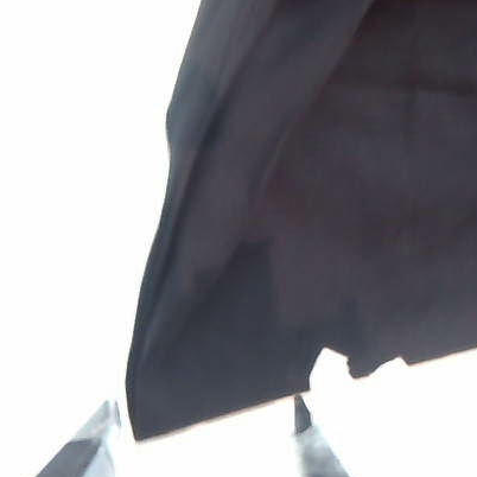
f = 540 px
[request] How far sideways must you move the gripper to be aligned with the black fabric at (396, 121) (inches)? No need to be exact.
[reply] right: 3 inches
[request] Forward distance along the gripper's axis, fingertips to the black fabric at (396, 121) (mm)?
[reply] 163 millimeters
